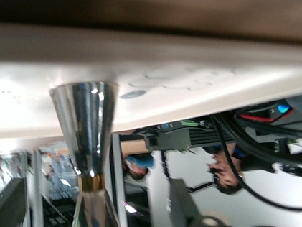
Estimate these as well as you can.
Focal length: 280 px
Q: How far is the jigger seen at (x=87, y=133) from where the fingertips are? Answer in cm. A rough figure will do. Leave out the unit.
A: 5
